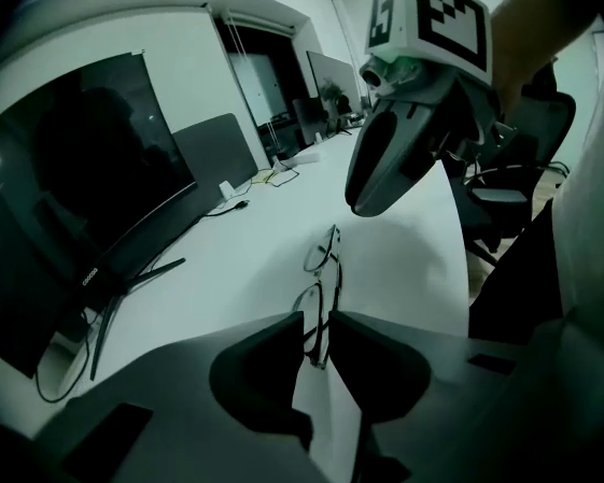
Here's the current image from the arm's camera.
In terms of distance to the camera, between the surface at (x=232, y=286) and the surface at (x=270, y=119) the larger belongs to the surface at (x=270, y=119).
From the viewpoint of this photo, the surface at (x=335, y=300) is 17 cm away.
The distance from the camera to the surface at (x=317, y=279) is 19 cm.
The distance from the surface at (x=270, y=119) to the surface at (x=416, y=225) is 145 cm.
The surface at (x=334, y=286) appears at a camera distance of 18 cm.
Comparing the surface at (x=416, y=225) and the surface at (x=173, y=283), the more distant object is the surface at (x=173, y=283).
